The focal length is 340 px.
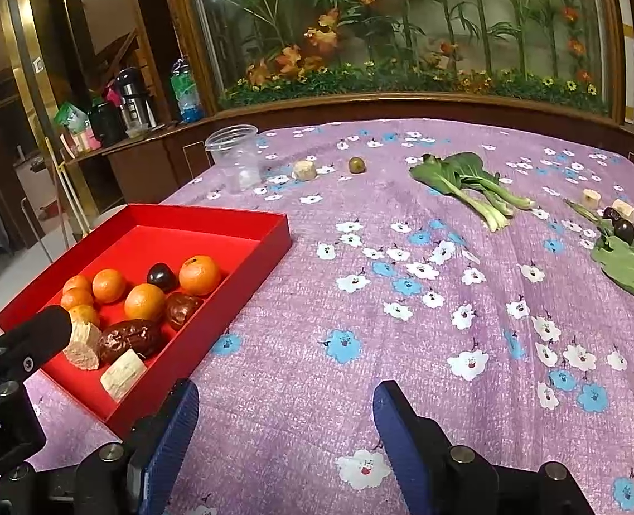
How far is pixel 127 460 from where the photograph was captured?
0.204 feet

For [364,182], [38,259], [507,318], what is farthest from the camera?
[38,259]

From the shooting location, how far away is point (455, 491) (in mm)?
60

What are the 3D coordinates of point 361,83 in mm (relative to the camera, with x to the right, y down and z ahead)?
(192, -705, 1258)

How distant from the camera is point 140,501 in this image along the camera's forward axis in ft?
0.17

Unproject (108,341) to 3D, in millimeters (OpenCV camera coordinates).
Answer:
(-149, 57, 207)

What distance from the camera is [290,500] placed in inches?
5.38

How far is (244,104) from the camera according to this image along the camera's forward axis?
55.40 inches

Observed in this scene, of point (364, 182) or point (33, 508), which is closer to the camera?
point (33, 508)

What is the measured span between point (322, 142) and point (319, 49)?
85.5 cm

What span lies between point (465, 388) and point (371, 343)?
0.07 meters

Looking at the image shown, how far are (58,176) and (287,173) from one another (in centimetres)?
202.9

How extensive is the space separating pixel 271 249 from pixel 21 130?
510.7 cm

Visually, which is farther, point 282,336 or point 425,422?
point 282,336

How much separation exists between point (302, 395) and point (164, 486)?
13.1 cm

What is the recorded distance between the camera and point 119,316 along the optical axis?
0.27m

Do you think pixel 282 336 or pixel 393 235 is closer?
pixel 282 336

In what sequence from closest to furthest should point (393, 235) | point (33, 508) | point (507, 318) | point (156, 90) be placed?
1. point (33, 508)
2. point (507, 318)
3. point (393, 235)
4. point (156, 90)

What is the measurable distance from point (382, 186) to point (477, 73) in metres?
1.09

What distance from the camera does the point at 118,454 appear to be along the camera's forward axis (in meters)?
0.06

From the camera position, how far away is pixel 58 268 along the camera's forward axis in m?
0.31

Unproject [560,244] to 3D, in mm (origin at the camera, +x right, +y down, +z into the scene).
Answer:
(240, -20, 276)

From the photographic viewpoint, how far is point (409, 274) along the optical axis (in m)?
0.28
